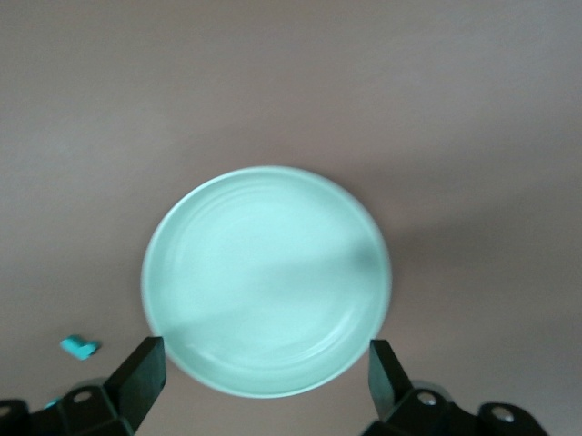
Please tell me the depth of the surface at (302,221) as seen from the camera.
Looks like 11.7 inches.
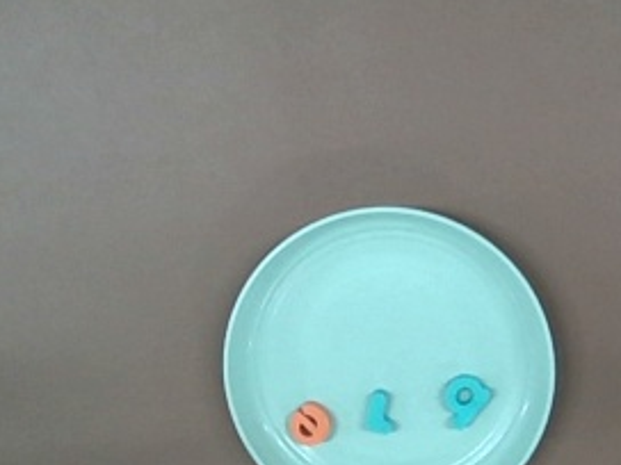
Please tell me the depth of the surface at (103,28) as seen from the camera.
Looks like 22.0 inches.
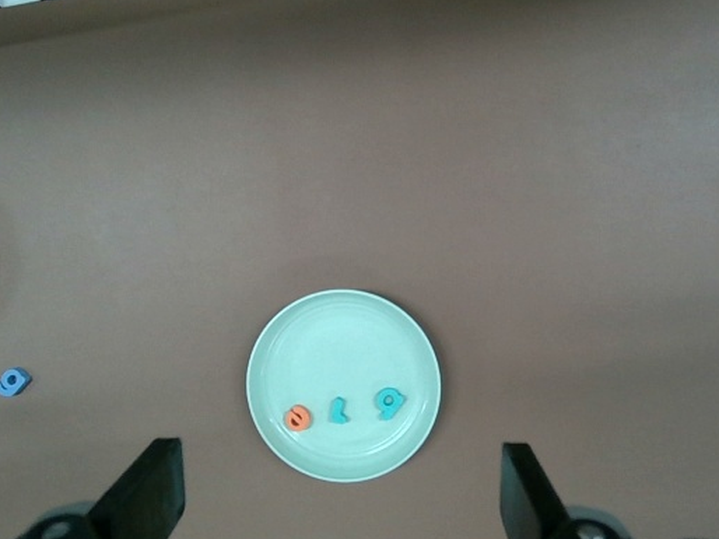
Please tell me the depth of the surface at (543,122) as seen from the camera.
Looks like 21.4 inches.
